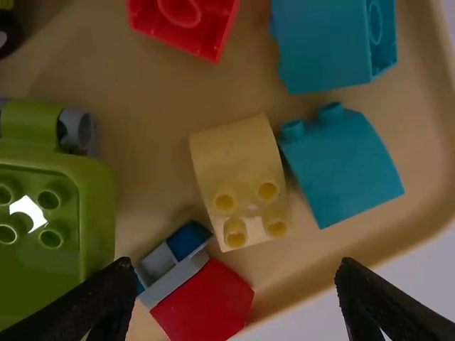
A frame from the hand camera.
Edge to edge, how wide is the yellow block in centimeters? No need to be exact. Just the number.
3
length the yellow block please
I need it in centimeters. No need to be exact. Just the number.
5
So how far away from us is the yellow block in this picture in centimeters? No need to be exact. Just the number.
10
